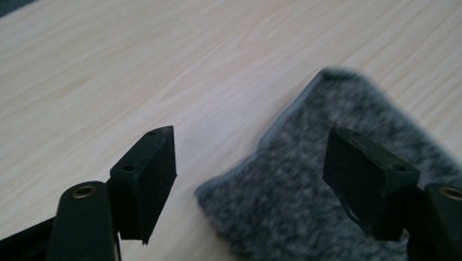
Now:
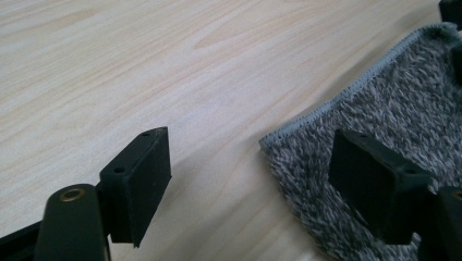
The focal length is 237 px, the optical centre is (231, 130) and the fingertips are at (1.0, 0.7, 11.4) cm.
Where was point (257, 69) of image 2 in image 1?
[212, 112]
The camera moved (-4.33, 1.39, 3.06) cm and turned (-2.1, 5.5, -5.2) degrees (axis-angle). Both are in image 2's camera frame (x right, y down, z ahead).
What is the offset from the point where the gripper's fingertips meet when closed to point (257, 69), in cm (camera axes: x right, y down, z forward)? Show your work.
Same point in image 1: (212, 112)
Lens distortion: small
Corrected for the turn = (212, 112) rotated by (2.1, -5.5, 5.2) degrees = (191, 100)
Shift in x = 191 − 257 = -66 px
Pixels from centre = 191 − 231 = -40 px
Depth = (focal length × move right − pixels from centre × move ahead) / shift = (237 × (-4.33) − (-40) × 3.06) / (-66) = (-1026.21 − (-122.4)) / (-66) = -903.81 / (-66) = 13.7 cm
Right of the camera = (x − centre x) × depth / focal length = (257 − 231) × 13.7 / 237 = 1.5 cm
Down from the camera = (y − centre y) × depth / focal length = (69 − 130) × 13.7 / 237 = -3.5 cm
Offset = (right, down, depth) − fingertips = (1.5, -3.5, 13.7) − (1.0, 0.7, 11.4) = (0.5, -4.2, 2.3) cm
If I closed now, would that point be between the fingertips? no
